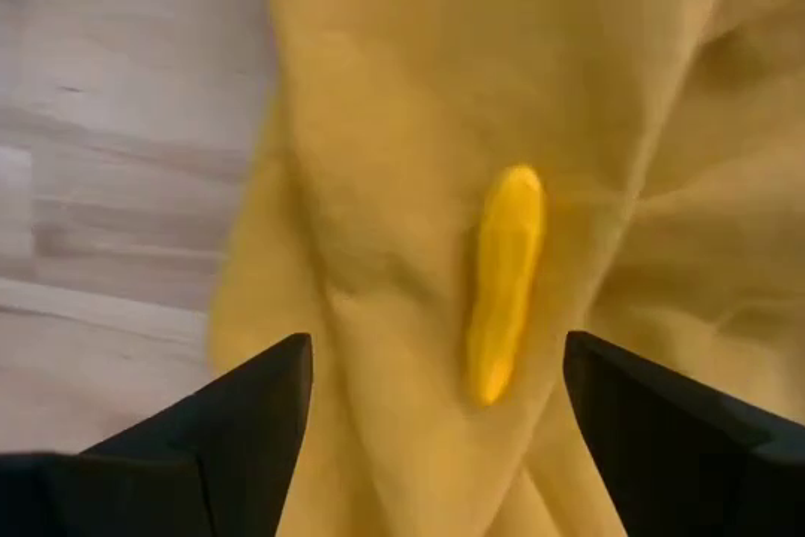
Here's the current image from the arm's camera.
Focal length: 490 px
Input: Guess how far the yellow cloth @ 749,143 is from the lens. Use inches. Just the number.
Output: 5.0
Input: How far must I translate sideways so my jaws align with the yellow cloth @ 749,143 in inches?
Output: right 3.3
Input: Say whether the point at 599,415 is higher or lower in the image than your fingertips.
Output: lower
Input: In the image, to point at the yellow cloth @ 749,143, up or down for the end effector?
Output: up
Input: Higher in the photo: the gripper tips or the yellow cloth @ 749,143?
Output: the yellow cloth @ 749,143
